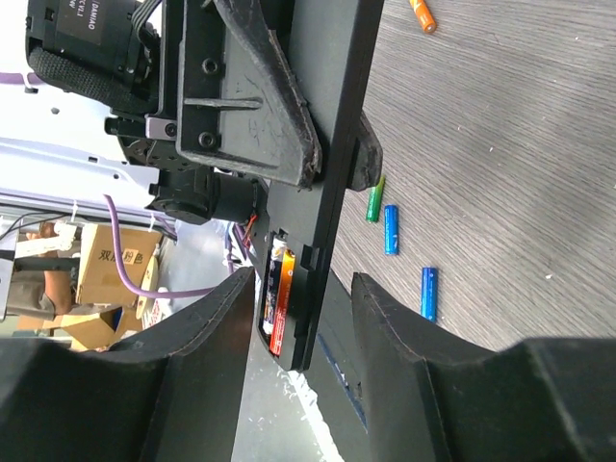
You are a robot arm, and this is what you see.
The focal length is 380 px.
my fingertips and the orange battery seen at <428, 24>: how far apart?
270 millimeters
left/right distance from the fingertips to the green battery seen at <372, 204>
59 millimeters to the right
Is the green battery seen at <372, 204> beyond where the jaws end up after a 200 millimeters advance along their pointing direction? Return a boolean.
false
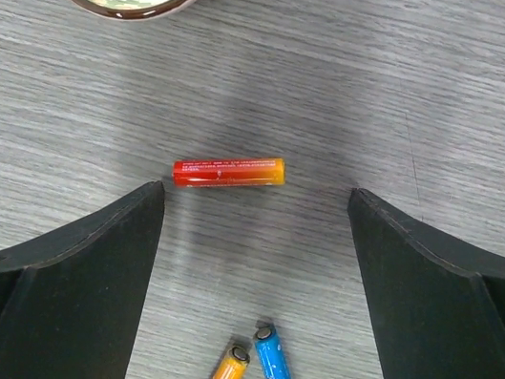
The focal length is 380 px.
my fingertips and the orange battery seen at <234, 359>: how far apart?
69 millimeters
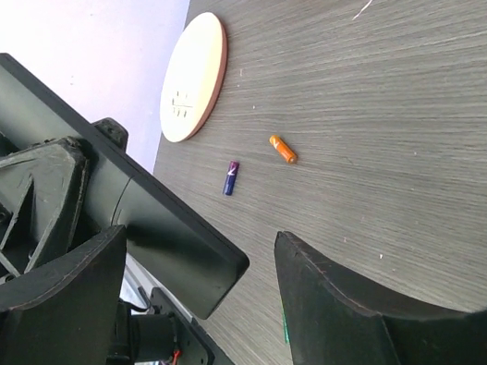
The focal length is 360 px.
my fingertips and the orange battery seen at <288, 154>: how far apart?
231 millimeters
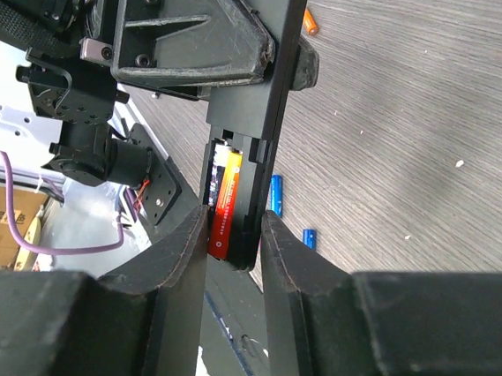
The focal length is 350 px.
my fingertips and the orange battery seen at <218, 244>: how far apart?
17 millimeters
